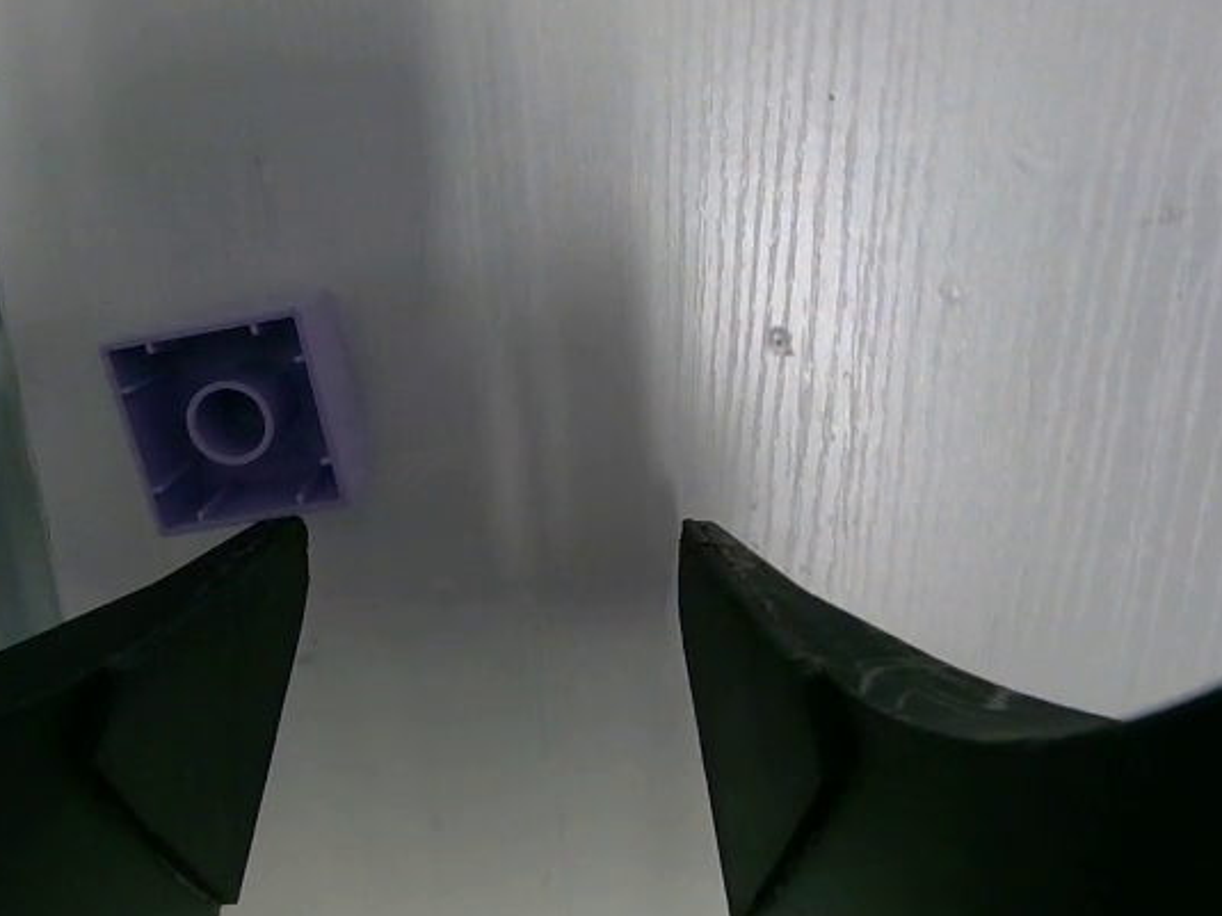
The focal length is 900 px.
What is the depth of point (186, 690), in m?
0.10
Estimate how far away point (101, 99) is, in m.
0.14
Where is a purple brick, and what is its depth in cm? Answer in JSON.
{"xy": [245, 428], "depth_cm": 15.2}
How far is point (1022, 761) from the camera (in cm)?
4.6
